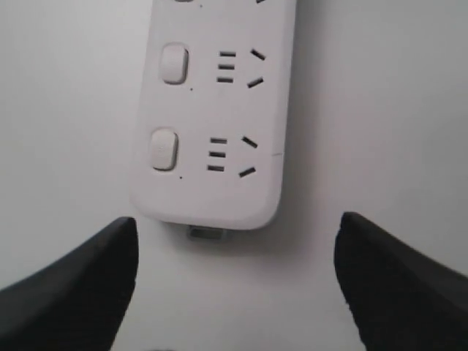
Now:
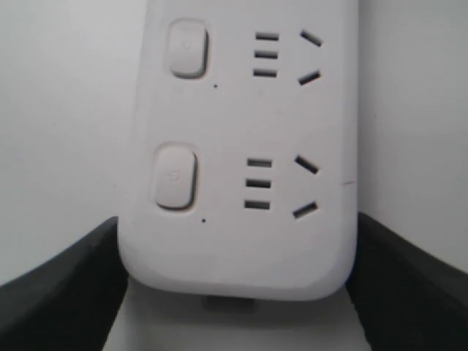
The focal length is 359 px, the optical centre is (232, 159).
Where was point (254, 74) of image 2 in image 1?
[218, 80]
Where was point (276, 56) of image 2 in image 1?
[233, 68]
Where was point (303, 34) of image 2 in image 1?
[252, 51]
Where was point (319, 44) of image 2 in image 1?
[263, 59]
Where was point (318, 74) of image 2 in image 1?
[262, 80]
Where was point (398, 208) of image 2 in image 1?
[340, 168]
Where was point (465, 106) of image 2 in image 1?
[395, 87]
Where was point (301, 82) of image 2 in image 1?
[249, 86]
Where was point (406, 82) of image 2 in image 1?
[348, 72]
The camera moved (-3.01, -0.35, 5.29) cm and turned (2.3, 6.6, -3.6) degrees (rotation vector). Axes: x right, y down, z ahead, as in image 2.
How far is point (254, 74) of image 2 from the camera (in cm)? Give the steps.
Same point in image 1: (218, 80)
Lens distortion: small
With the camera's turn undone = (218, 80) rotated by (-2.3, -6.6, 3.6) degrees = (181, 92)
Disparity in x = 181 - 254 = -73 px
Pixels from centre = 181 - 232 = -51 px
Depth = (focal length * move right - pixels from centre * move ahead) / disparity = (359 * (-3.01) - (-51) * 5.29) / (-73) = (-1080.59 - (-269.79)) / (-73) = -810.8 / (-73) = 11.1 cm
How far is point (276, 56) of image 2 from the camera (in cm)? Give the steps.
Same point in image 1: (233, 68)
Lens distortion: small
With the camera's turn undone = (233, 68) rotated by (-2.3, -6.6, 3.6) degrees = (197, 82)
Disparity in x = 197 - 276 = -79 px
Pixels from centre = 197 - 232 = -35 px
Depth = (focal length * move right - pixels from centre * move ahead) / disparity = (359 * (-3.01) - (-35) * 5.29) / (-79) = (-1080.59 - (-185.15)) / (-79) = -895.44 / (-79) = 11.3 cm
